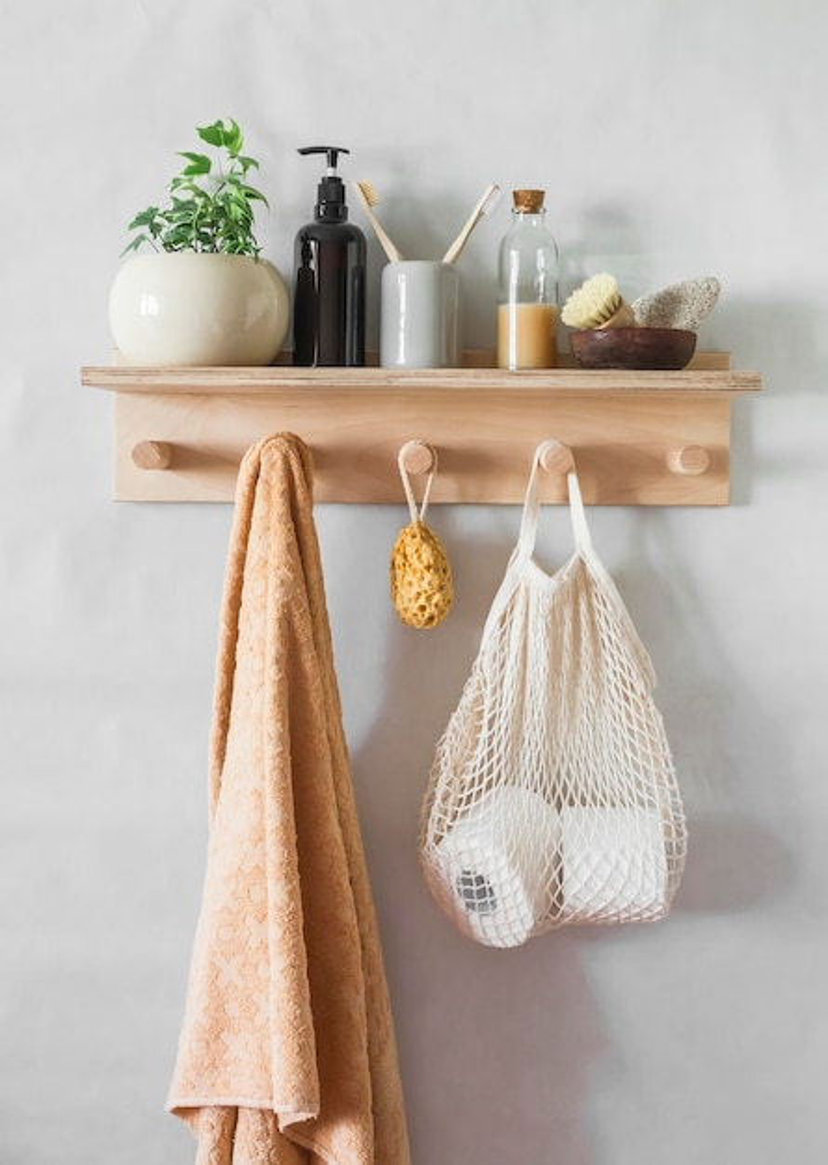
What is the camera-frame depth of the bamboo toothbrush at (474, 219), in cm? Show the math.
Opposite edges: (498, 185), (445, 265)
Real size across the line of sight ≈ 8.4 cm
Size in pixels = √((498 - 445)² + (265 - 185)²) = 96 px
Focal length ≈ 1270 px
Depth = focal length · real size / size in pixels = 1270 · 8.4 / 96 = 111.1 cm
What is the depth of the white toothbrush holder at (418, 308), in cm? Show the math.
Opposite edges: (418, 260), (418, 369)
Real size across the line of sight ≈ 9.4 cm
Size in pixels = 369 - 260 = 109 px
Depth = focal length · real size / size in pixels = 1270 · 9.4 / 109 = 109.5 cm
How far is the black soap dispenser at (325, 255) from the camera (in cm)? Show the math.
Opposite edges: (329, 146), (329, 366)
Real size across the line of sight ≈ 19.3 cm
Size in pixels = 366 - 146 = 220 px
Depth = focal length · real size / size in pixels = 1270 · 19.3 / 220 = 111.4 cm
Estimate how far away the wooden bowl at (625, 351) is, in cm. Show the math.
Opposite edges: (569, 348), (696, 348)
Real size across the line of sight ≈ 10.6 cm
Size in pixels = 696 - 569 = 127 px
Depth = focal length · real size / size in pixels = 1270 · 10.6 / 127 = 106.0 cm
